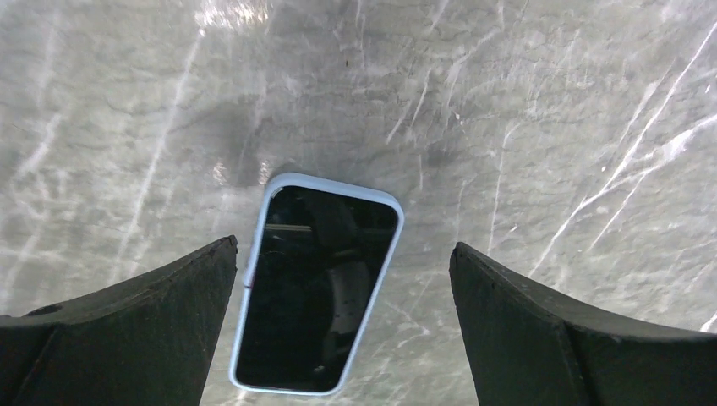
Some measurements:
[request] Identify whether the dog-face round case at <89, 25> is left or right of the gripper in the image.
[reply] Can't see any dog-face round case
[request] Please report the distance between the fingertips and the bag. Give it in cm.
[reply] Not visible
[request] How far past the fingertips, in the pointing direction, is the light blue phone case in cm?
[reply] 1.7
